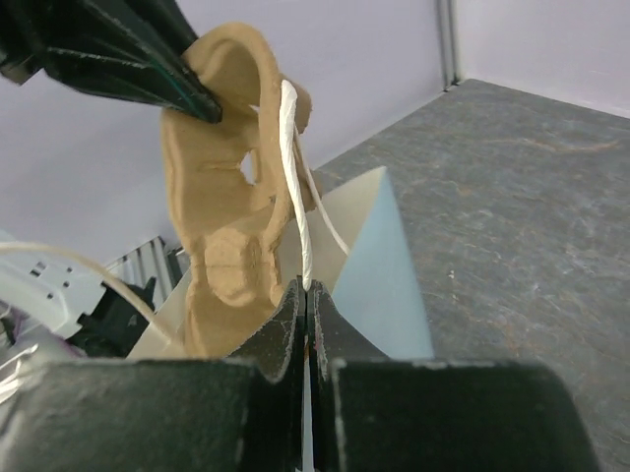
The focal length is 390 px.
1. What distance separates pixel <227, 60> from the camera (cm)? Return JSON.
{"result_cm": 17.1}
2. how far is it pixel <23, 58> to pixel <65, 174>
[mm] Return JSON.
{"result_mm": 534}
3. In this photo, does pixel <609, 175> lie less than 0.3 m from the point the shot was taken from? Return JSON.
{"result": false}
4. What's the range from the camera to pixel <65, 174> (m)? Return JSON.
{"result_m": 0.637}
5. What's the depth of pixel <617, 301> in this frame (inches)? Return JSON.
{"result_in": 15.5}
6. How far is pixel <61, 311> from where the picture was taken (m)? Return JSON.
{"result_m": 0.394}
